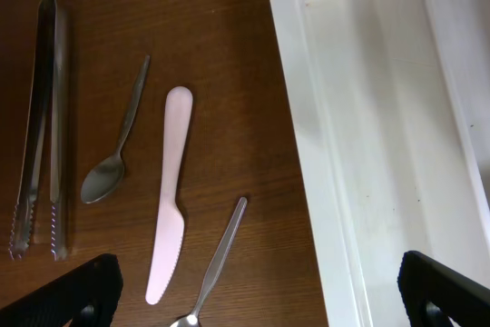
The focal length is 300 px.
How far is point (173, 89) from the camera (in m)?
0.247
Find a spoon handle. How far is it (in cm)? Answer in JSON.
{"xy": [139, 83], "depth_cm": 25.8}
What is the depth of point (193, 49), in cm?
25.2
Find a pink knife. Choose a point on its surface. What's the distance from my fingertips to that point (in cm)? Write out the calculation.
Where the fingertips would meet: pixel (259, 268), depth ≈ 9.5 cm
Pink knife: pixel (180, 98), depth ≈ 24.5 cm
Forward = object depth − fingertip depth = 24.5 − 9.5 = 15.0 cm
Right of the fingertips ≈ -6.8 cm
Down from the fingertips ≈ -8.8 cm
Distance = √(forward² + right² + down²) = √(15.0² + (-6.8)² + (-8.8)²) = 18.7 cm
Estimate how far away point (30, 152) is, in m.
0.268
